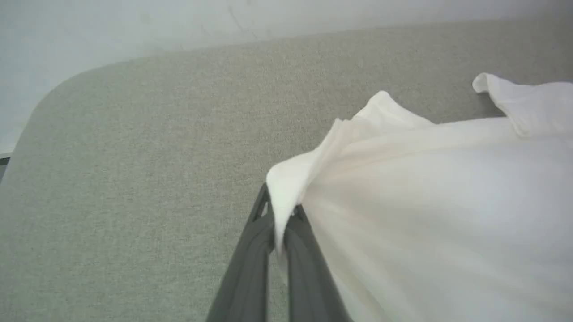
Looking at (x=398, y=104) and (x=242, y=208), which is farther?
(x=398, y=104)

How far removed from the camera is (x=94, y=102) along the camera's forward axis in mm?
260

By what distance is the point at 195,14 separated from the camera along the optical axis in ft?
1.20

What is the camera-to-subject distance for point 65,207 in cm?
19.4

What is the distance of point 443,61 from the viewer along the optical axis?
0.25 meters

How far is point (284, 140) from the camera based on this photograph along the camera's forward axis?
0.669ft

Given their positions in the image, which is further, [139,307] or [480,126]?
[480,126]

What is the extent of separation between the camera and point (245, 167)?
0.19 meters

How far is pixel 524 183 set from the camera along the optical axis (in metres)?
0.16

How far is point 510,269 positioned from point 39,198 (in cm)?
40.2

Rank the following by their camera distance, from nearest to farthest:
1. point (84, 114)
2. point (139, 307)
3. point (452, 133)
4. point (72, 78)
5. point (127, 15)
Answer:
point (139, 307), point (452, 133), point (84, 114), point (72, 78), point (127, 15)

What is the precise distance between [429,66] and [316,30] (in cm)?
23.9

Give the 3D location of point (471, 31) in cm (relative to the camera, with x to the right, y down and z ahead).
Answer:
(24.9, -16.5, 28.4)

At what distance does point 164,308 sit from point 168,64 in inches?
10.67

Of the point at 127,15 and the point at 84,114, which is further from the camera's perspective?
the point at 127,15

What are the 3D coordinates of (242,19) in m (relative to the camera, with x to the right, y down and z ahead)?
(-0.074, -0.234, 0.381)

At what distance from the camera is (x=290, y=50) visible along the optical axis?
0.28m

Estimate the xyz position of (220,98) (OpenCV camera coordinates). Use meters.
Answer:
(-0.070, -0.061, 0.239)

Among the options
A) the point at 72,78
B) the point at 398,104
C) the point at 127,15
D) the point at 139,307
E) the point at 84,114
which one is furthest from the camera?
the point at 127,15

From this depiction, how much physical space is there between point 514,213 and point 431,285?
0.08 meters

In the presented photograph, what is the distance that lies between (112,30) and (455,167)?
1.725 ft

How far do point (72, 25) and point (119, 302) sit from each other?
1.466 ft

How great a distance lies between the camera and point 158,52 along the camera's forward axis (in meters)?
0.42
